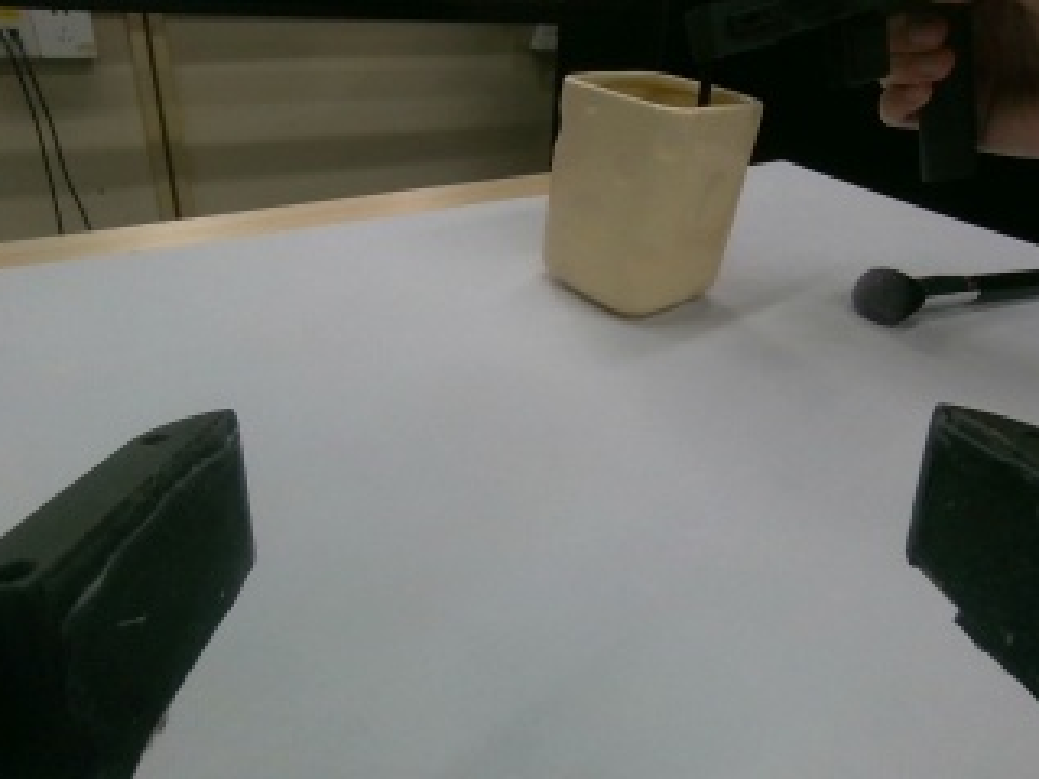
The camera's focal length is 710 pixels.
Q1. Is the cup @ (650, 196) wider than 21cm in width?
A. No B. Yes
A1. A

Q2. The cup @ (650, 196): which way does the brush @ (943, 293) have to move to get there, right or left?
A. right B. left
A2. B

